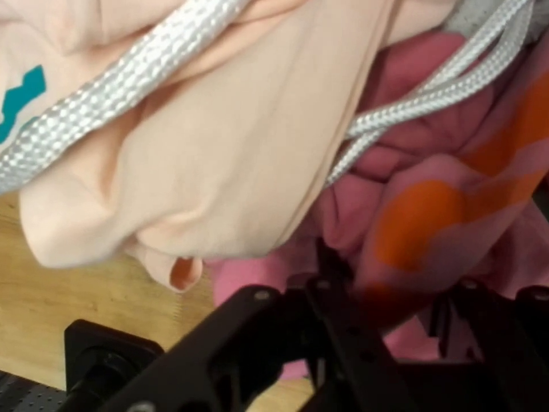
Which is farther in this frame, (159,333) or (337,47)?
(159,333)

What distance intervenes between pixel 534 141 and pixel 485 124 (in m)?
0.018

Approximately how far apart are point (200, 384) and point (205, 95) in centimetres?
7.8

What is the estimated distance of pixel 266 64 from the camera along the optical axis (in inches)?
4.61

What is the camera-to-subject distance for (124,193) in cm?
14.1

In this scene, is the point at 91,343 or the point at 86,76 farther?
the point at 91,343

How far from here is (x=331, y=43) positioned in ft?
0.372

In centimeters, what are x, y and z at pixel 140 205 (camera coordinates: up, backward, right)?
(0.0, -13.7, -4.3)

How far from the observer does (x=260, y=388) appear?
0.117 meters

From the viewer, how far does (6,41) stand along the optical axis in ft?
0.593

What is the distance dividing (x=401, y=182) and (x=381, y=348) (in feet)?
0.173

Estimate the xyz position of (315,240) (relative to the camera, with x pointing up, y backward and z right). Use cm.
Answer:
(-1.3, -15.9, 1.6)

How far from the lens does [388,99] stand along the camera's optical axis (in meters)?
0.130

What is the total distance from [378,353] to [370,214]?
0.059 m

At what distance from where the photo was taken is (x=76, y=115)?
140 mm

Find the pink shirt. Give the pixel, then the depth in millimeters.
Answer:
(443,241), 118 millimeters

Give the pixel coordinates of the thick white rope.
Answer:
(117, 83)

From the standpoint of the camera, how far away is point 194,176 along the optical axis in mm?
127

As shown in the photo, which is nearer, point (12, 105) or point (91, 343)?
point (12, 105)
